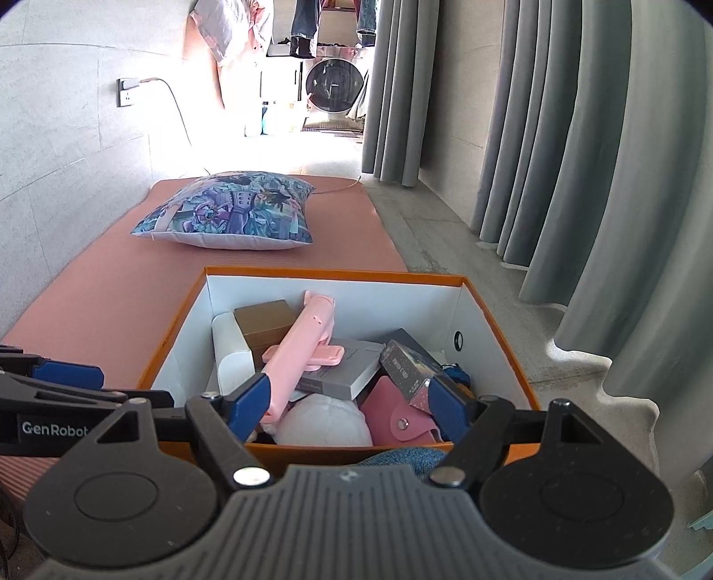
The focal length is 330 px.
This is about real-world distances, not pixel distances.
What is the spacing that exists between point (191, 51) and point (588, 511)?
163.8 cm

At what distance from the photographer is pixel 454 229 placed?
83.9 cm

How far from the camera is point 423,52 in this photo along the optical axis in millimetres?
890

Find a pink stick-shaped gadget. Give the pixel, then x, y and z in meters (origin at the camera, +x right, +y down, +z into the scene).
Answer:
(303, 348), at (-0.038, 0.039, 0.269)

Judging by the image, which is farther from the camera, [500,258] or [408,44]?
[408,44]

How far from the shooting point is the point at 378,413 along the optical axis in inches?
10.81

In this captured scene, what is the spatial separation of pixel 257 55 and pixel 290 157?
0.603m

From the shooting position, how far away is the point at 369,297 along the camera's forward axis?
367mm

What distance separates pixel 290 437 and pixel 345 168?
1297 millimetres

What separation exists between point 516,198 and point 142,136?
108.5 cm

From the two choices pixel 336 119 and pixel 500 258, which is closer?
pixel 500 258

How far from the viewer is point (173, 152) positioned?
42.80 inches

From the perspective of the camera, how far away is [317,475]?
0.056 metres

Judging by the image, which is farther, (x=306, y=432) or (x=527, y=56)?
(x=527, y=56)

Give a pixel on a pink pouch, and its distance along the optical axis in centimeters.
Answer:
(397, 420), 26.0 centimeters

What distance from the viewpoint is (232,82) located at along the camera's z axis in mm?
1503

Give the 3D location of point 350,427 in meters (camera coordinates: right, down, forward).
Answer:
(0.000, 0.099, 0.248)

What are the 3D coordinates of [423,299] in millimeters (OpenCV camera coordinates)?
(82, -1, 373)

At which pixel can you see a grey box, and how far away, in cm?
(343, 370), 28.1 cm

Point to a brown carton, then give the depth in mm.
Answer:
(263, 326), 316 mm

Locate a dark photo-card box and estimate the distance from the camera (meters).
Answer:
[406,370], 0.260 meters

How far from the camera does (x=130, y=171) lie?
2.621 feet

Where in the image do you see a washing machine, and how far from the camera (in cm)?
[332, 87], 260.4 cm
